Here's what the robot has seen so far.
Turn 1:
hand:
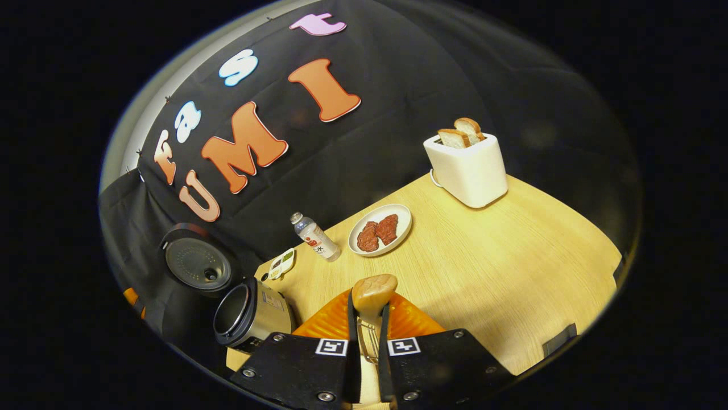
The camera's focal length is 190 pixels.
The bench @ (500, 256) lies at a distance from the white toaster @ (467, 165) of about 188 mm.
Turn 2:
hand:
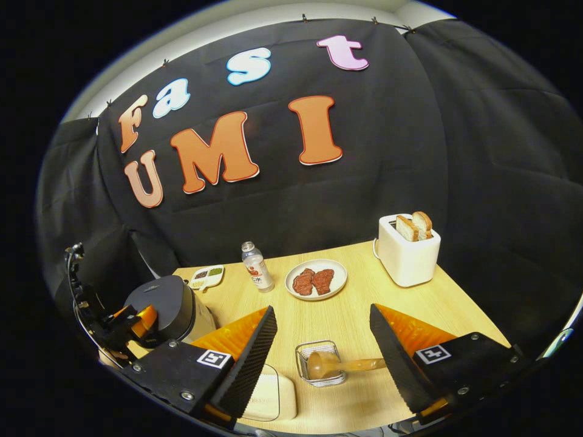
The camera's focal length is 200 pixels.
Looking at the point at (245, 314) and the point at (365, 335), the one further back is the point at (245, 314).
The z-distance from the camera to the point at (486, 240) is 455 mm.
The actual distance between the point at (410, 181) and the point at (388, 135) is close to 228 mm.
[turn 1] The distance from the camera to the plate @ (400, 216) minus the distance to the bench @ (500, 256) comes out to 257 mm.
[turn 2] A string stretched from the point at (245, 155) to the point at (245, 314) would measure 607 mm.
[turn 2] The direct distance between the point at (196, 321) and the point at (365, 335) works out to 362 mm.
